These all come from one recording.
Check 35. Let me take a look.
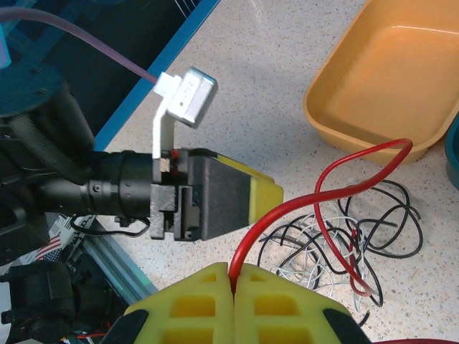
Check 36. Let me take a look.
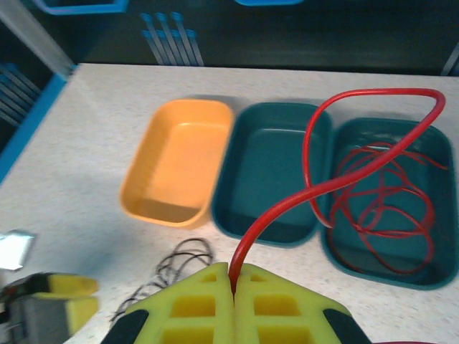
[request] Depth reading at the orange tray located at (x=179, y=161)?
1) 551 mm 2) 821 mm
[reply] 1) 551 mm
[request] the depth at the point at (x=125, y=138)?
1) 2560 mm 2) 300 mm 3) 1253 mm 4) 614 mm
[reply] 4) 614 mm
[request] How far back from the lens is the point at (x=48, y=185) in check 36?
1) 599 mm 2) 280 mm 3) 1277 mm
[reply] 1) 599 mm
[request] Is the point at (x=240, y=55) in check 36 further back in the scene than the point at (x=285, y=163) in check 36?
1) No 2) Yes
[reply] 2) Yes
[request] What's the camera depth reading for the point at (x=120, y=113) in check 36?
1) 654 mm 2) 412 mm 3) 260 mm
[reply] 1) 654 mm
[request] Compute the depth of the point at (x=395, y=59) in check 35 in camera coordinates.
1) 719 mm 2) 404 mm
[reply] 2) 404 mm
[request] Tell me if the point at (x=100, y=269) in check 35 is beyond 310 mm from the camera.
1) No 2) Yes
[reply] 2) Yes
